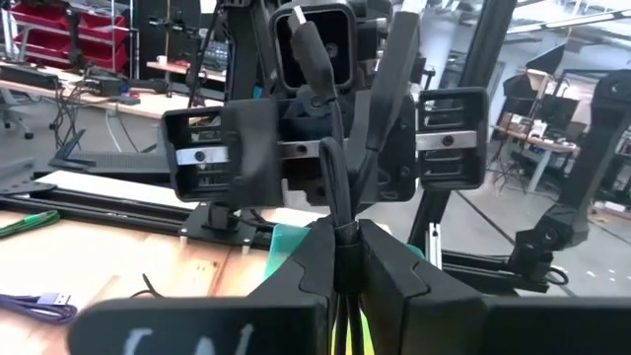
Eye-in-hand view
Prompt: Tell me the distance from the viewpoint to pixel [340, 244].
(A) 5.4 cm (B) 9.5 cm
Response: (B) 9.5 cm

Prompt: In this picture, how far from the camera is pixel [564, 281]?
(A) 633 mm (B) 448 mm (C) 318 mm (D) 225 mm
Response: (A) 633 mm

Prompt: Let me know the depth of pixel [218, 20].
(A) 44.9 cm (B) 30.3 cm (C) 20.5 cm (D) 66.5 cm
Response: (A) 44.9 cm

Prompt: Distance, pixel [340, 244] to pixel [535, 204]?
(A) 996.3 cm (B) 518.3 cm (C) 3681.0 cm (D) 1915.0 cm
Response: (B) 518.3 cm

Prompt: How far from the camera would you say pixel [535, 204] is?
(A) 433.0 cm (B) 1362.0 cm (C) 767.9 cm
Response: (A) 433.0 cm

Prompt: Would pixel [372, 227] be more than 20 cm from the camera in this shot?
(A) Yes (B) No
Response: (B) No

